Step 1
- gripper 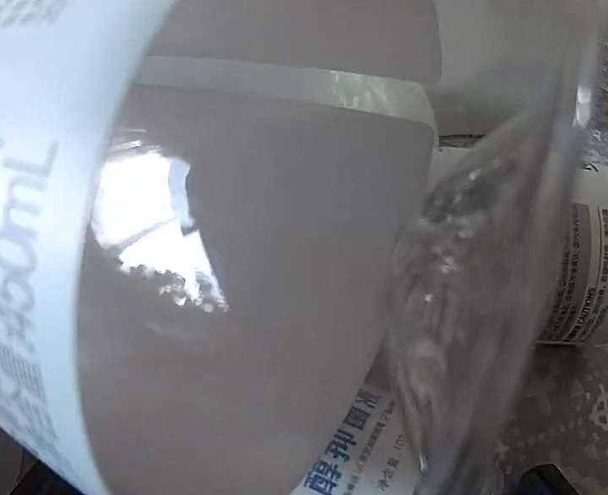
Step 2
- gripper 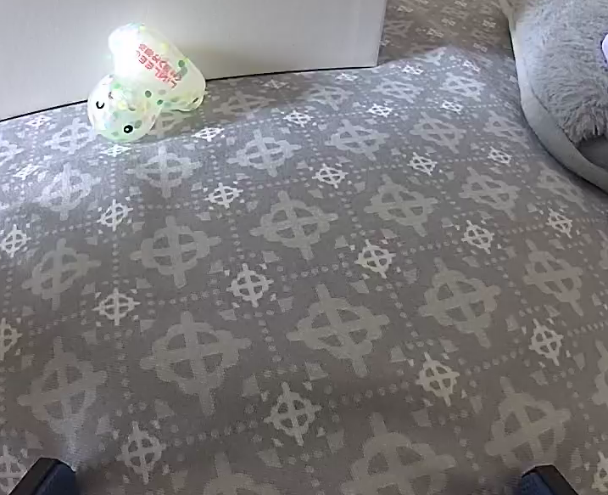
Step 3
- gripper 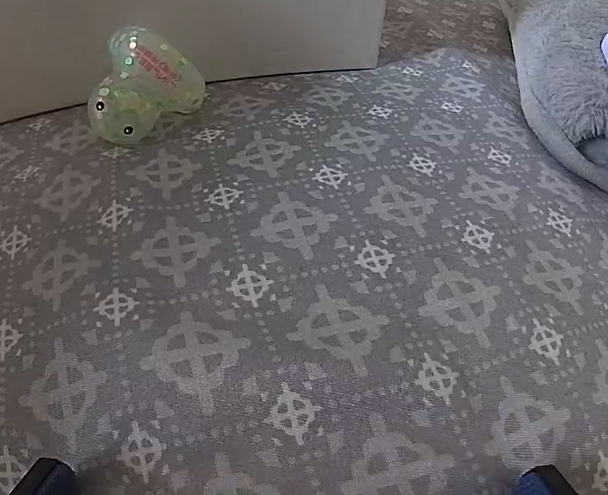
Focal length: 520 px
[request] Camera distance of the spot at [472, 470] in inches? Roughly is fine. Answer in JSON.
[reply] {"answer_in": 5}
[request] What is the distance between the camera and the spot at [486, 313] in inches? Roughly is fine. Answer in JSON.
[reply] {"answer_in": 6}
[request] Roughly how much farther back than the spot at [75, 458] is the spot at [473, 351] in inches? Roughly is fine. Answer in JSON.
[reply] {"answer_in": 1}
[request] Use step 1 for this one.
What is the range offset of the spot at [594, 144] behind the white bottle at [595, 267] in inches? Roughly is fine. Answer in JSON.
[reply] {"answer_in": 4}
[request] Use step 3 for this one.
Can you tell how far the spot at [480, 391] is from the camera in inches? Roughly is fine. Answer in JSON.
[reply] {"answer_in": 6}
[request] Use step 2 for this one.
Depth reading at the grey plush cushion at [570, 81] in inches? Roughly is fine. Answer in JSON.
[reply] {"answer_in": 8}
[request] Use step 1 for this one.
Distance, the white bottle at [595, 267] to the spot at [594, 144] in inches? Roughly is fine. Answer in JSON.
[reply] {"answer_in": 5}
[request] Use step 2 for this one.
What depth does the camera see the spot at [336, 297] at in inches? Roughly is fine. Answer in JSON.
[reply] {"answer_in": 6}
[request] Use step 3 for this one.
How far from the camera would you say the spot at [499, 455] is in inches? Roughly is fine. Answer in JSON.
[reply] {"answer_in": 5}
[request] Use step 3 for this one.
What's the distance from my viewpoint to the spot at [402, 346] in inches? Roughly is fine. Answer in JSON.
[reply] {"answer_in": 6}
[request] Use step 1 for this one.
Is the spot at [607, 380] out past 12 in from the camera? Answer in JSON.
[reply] {"answer": false}
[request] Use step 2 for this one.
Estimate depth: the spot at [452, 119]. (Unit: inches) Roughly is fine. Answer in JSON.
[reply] {"answer_in": 9}
